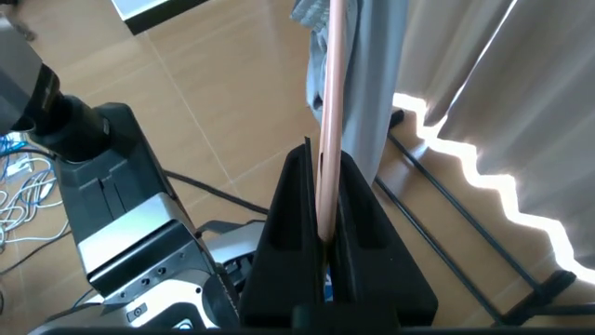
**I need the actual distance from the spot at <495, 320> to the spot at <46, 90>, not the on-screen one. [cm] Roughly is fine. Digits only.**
123

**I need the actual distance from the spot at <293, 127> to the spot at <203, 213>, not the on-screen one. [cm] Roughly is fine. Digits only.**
53

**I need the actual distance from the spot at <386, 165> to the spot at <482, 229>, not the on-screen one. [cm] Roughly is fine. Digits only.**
40

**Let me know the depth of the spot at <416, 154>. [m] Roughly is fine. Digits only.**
1.20

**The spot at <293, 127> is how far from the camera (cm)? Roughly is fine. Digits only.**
134

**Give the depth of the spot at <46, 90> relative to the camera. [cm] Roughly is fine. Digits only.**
38

